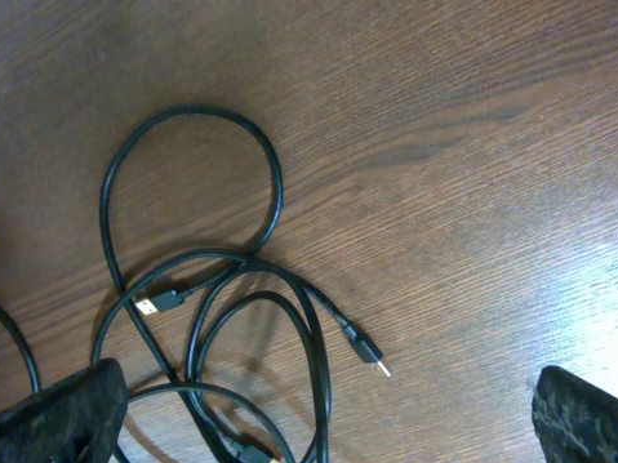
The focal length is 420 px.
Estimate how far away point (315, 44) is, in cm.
24.8
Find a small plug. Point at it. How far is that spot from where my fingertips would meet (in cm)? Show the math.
Where the fingertips would meet: at (332, 385), depth ≈ 9.5 cm
Small plug: at (364, 346), depth ≈ 25.9 cm
Forward = object depth - fingertip depth = 25.9 - 9.5 = 16.4 cm
Right of the fingertips ≈ 2.0 cm
Down from the fingertips ≈ 3.6 cm
Straight-line distance = √(forward² + right² + down²) = √(16.4² + 2.0² + 3.6²) = 16.9 cm
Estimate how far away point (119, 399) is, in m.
0.092
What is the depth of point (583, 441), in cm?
7.7
